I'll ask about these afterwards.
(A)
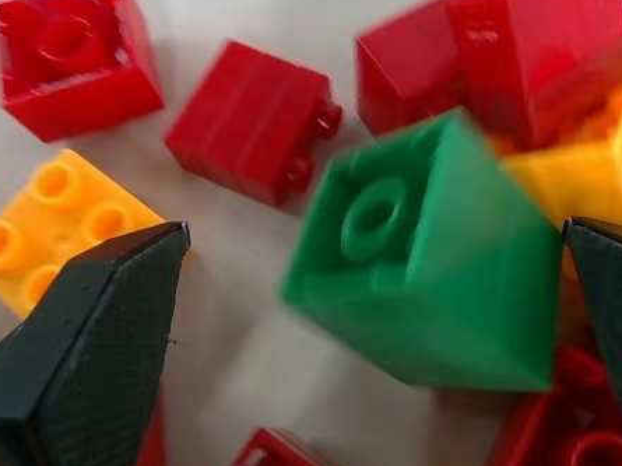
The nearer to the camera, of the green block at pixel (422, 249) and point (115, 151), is the green block at pixel (422, 249).
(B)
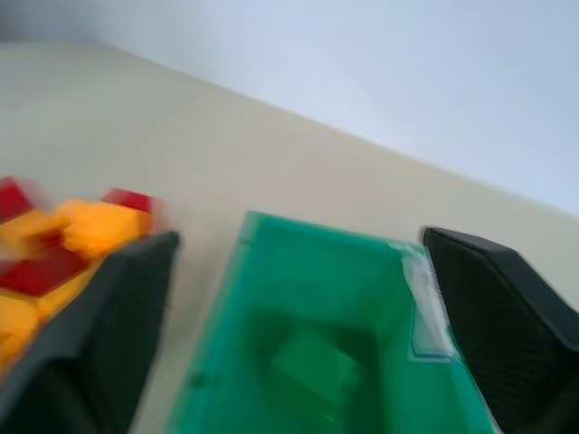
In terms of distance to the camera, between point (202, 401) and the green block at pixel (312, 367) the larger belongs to the green block at pixel (312, 367).
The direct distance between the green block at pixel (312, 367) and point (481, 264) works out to 15.5 cm.
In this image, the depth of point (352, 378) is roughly 20.5 cm.
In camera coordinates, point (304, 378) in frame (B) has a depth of 20.0 cm.
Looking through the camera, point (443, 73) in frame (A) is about 11.5 cm away.
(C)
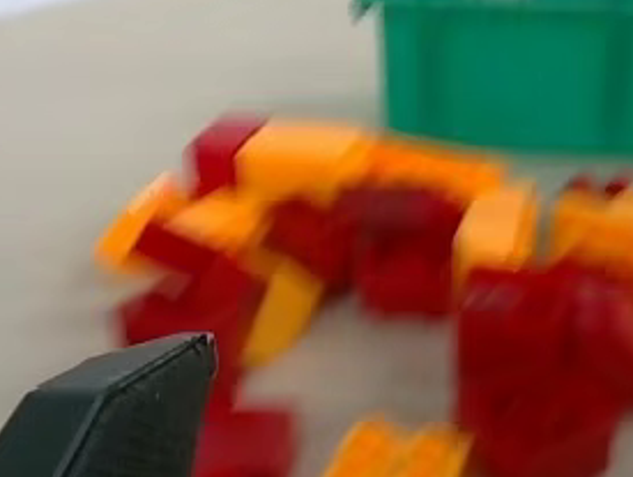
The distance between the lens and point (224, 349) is 26.5 cm.
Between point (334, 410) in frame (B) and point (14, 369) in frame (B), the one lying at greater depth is point (334, 410) in frame (B).
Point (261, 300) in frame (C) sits 28.1 cm from the camera.
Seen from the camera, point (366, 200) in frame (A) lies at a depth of 9.3 cm.
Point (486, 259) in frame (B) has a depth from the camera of 7.2 cm.
